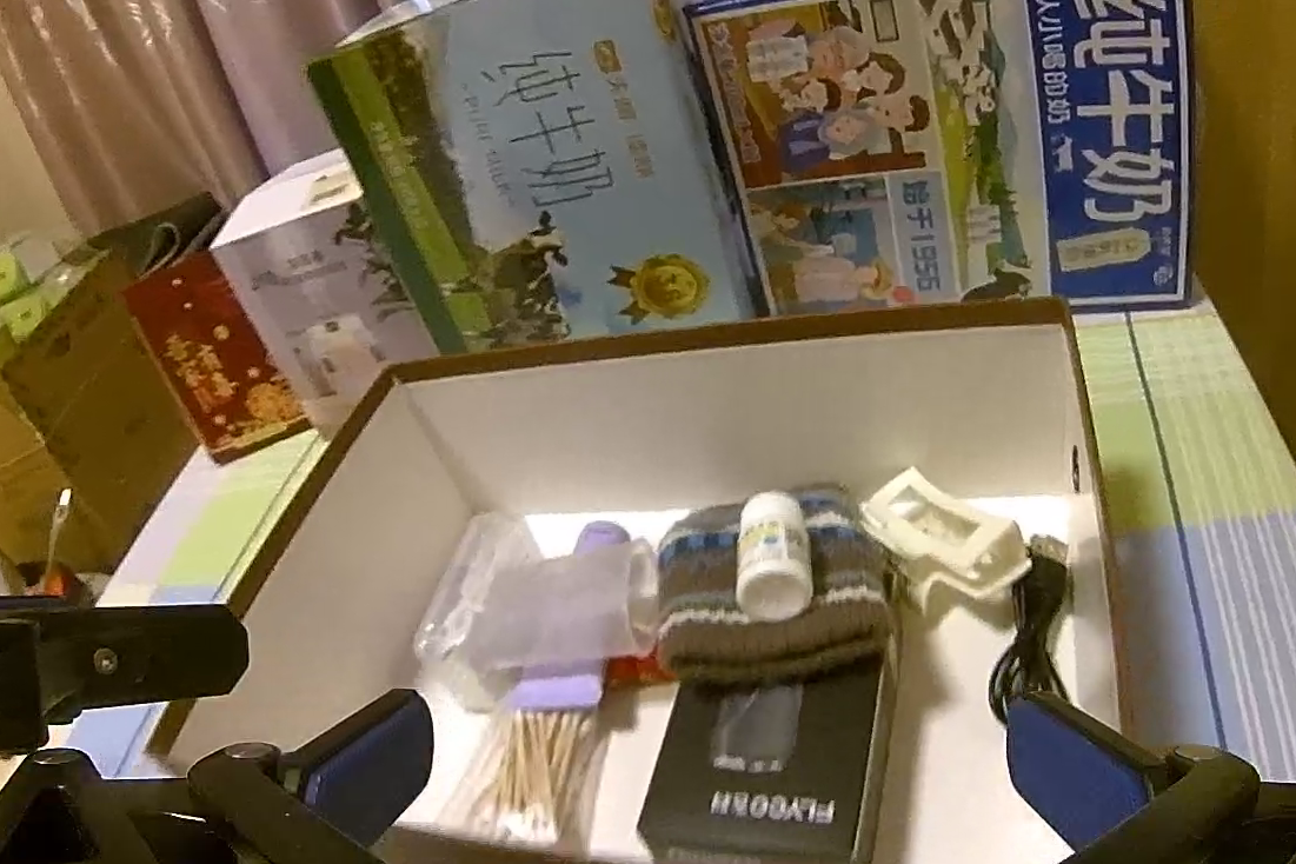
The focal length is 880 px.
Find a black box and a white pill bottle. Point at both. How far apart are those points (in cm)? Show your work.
Black box: at (770, 785), depth ≈ 30.1 cm
White pill bottle: at (771, 555), depth ≈ 31.8 cm
Offset in the image plane ≈ 8.2 cm
Depth offset = 31.8 − 30.1 = 1.7 cm
Distance = √(offset in the image plane² + depth offset²) = √(8.2² + 1.7²) = 8.4 cm
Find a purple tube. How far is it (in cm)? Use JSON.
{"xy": [557, 685], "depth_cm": 37.8}
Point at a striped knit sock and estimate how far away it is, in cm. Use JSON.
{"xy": [786, 636], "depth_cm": 32.0}
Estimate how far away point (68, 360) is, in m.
1.038
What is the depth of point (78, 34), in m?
1.260
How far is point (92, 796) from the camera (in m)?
0.066
